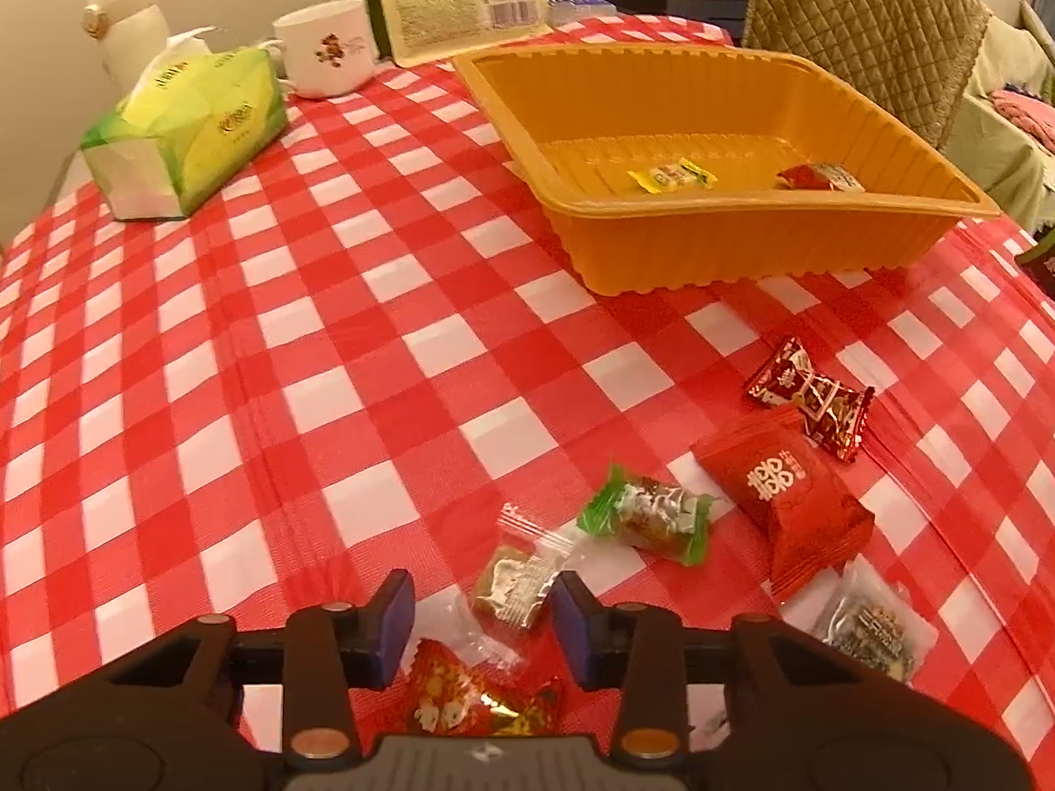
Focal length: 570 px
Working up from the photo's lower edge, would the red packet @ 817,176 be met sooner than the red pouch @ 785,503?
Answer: no
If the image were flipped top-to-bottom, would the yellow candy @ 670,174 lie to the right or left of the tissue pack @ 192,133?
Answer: right
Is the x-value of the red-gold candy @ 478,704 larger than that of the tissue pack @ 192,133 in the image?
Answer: yes
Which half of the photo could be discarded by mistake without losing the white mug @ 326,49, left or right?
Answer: right
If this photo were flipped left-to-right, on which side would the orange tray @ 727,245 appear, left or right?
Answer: left
